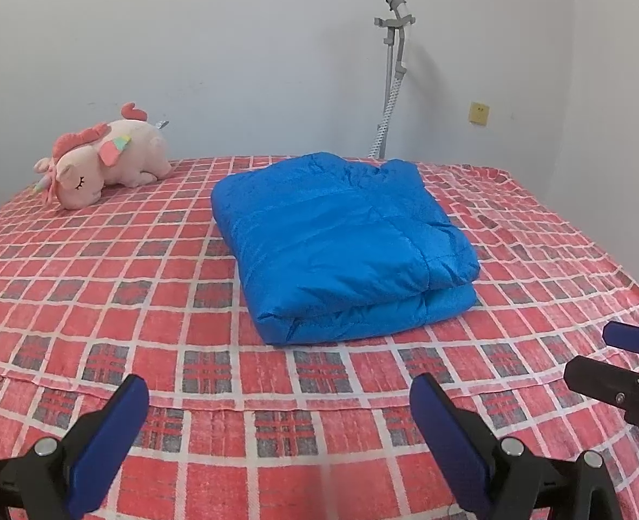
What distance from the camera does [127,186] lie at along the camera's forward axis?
62.0 cm

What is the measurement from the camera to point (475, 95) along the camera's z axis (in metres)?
1.17

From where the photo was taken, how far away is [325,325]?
27.0cm

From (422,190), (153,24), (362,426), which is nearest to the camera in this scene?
(362,426)

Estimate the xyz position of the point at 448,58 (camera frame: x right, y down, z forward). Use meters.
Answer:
(0.536, -0.806, 1.083)

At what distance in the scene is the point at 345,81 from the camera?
3.664ft

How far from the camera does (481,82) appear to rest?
44.75 inches

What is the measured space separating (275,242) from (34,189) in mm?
521

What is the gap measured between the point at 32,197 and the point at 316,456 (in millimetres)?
876

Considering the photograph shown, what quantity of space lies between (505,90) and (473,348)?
53.96 inches

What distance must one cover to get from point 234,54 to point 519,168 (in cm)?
133.0

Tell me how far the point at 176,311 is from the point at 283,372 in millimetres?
130

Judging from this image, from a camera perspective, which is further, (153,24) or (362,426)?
(153,24)

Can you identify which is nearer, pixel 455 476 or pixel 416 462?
pixel 455 476

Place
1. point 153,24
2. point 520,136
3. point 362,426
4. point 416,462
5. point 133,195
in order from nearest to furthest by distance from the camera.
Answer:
point 416,462 < point 362,426 < point 133,195 < point 153,24 < point 520,136

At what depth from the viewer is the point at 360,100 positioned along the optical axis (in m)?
1.16

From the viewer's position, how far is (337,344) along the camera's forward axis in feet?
0.95

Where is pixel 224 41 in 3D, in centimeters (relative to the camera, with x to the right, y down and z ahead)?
(-31.1, -80.2, 98.1)

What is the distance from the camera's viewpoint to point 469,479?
0.214ft

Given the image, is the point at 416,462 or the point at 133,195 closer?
the point at 416,462

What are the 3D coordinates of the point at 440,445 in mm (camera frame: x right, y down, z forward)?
(39, 55, 85)

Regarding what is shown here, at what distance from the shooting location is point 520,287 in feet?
1.32

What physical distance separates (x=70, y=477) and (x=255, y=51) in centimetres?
127.3
